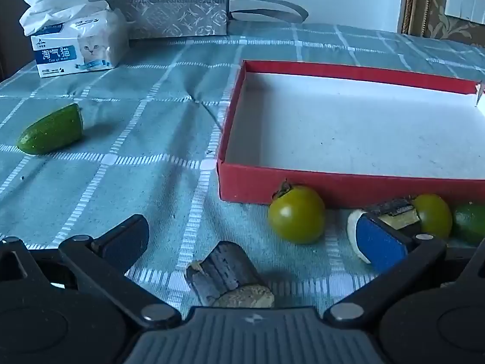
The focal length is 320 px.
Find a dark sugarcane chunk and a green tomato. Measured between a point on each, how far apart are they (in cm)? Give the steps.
Dark sugarcane chunk: at (226, 279), depth ≈ 13.4 cm
Green tomato: at (296, 210), depth ≈ 18.0 cm
Difference in the image plane ≈ 4.2 cm
Depth difference = 18.0 − 13.4 = 4.6 cm
Distance = √(difference in the image plane² + depth difference²) = √(4.2² + 4.6²) = 6.2 cm
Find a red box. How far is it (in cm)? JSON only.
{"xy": [367, 136], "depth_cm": 29.1}
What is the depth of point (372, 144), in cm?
27.9
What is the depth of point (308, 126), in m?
0.301
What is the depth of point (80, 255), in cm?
8.0
